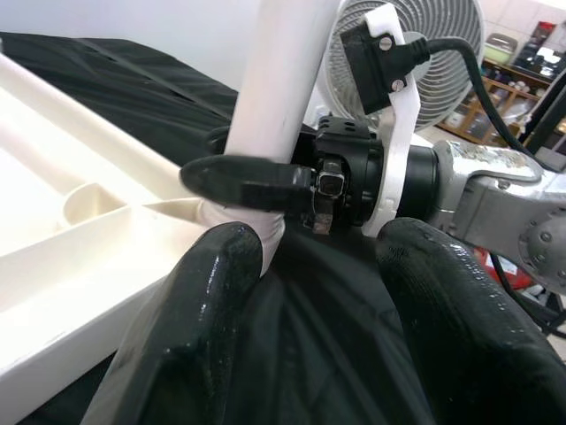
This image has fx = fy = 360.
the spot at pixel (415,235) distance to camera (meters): 0.082
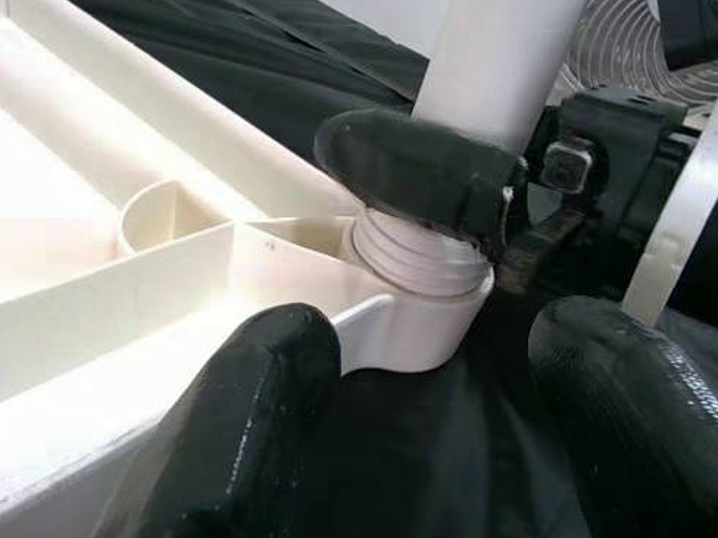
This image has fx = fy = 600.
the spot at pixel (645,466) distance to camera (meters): 0.063
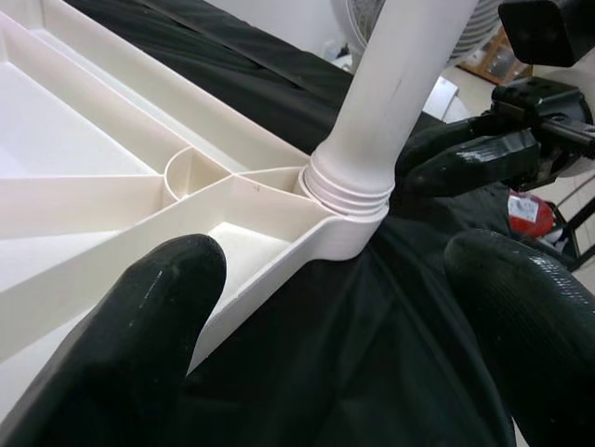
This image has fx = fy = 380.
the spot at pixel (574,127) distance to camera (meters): 0.204
